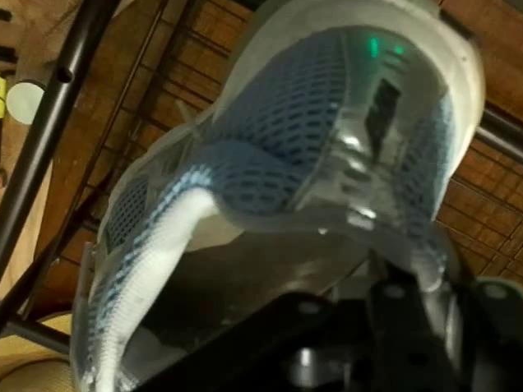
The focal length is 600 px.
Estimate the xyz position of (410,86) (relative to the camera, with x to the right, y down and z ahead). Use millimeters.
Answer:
(39, -28, 154)

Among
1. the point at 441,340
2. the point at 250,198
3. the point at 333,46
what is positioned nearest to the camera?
the point at 441,340

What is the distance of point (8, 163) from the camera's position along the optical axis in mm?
731

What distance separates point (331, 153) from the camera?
0.448ft

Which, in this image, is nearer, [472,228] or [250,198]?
[250,198]

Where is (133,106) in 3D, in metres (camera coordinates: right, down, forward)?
(-0.145, -0.101, 0.693)

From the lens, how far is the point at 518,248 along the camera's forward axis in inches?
29.68

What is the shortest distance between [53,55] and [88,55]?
1.403ft

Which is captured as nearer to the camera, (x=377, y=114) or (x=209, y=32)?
(x=377, y=114)

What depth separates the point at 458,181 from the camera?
0.723 m

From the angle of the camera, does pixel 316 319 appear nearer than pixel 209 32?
Yes

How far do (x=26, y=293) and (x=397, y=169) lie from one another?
402 mm

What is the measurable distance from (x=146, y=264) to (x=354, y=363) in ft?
0.193

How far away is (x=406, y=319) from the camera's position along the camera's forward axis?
114mm

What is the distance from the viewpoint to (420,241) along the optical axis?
0.449ft

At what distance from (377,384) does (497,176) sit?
26.87 inches

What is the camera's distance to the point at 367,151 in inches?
5.49

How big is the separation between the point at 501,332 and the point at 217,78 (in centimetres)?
59.6

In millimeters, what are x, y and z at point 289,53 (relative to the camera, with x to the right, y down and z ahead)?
(8, -38, 160)

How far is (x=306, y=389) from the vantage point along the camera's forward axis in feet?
0.397

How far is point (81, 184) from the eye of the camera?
72.5 cm

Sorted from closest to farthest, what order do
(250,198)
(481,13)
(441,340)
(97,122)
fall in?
(441,340) → (250,198) → (481,13) → (97,122)

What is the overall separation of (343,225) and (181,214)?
0.039 m
